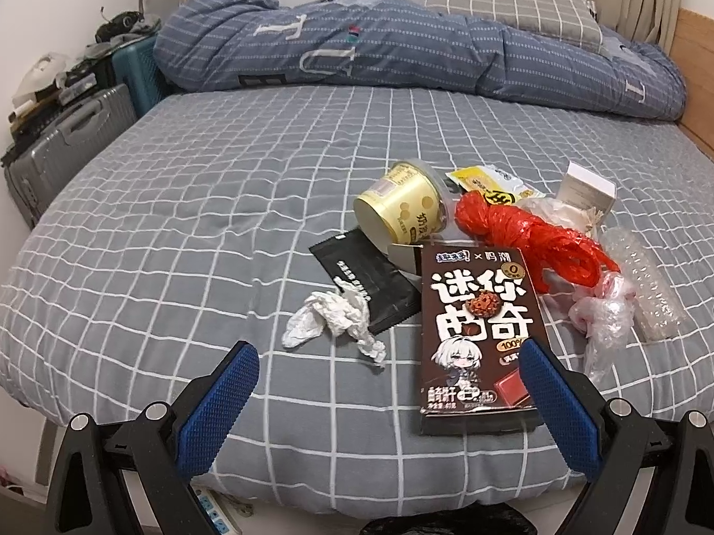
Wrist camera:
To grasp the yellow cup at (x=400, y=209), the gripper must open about 3.6 in.
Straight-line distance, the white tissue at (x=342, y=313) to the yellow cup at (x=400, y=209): 4.6 in.
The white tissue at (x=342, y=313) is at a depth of 10.5 in.
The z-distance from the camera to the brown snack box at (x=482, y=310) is 9.6 in.
